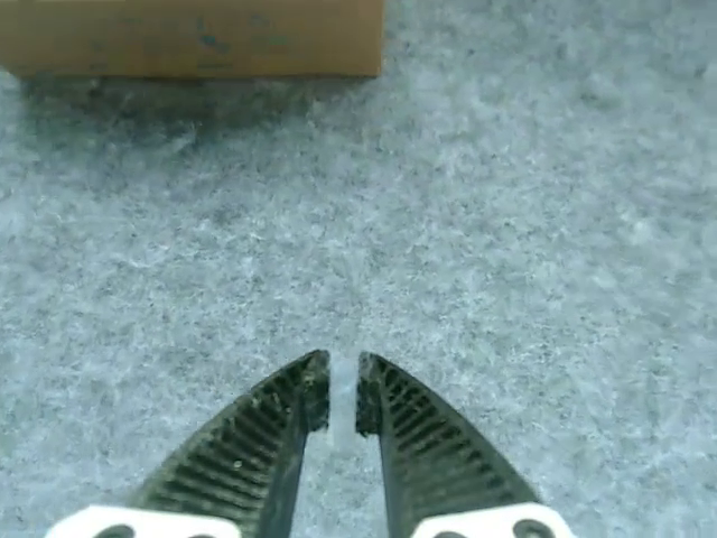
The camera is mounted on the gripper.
the spot at (368, 98) vs the spot at (157, 521) depth delta ... 130 millimetres
camera-to-spot at (441, 28) distance ... 206 millimetres
sensor-to-spot at (62, 24) distance ... 174 millimetres
depth of the spot at (429, 36) ... 206 millimetres
line length the spot at (154, 335) to the spot at (407, 43) ... 150 millimetres
range to the spot at (154, 335) ... 183 millimetres
the spot at (407, 43) depth (from camera) ... 206 millimetres
